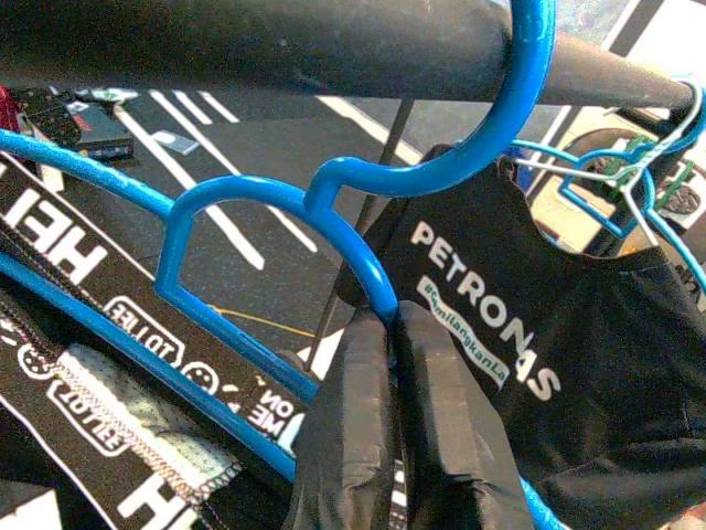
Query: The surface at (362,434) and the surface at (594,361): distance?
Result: 44.1 cm
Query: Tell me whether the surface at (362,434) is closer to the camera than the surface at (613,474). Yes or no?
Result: yes
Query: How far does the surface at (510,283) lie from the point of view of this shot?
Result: Roughly 49.2 cm.
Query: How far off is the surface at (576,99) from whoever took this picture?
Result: About 14.1 cm.
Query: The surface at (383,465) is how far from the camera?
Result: It's 6.0 cm away.
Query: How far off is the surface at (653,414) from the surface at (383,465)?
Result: That's roughly 44.6 cm.
